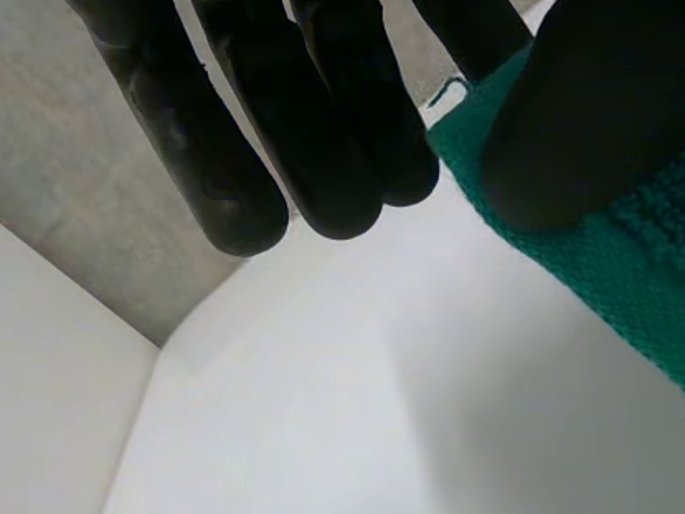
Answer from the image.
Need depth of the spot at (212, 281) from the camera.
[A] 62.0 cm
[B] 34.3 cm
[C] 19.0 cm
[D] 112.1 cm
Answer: [A] 62.0 cm
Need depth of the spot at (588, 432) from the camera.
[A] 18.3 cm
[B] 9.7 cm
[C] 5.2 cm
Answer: [A] 18.3 cm
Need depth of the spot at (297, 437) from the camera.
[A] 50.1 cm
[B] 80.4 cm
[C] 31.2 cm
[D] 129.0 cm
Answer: [C] 31.2 cm
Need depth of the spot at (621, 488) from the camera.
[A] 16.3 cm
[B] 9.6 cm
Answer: [A] 16.3 cm
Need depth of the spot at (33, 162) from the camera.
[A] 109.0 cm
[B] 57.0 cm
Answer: [B] 57.0 cm
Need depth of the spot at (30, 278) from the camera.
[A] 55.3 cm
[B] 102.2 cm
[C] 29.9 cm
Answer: [A] 55.3 cm
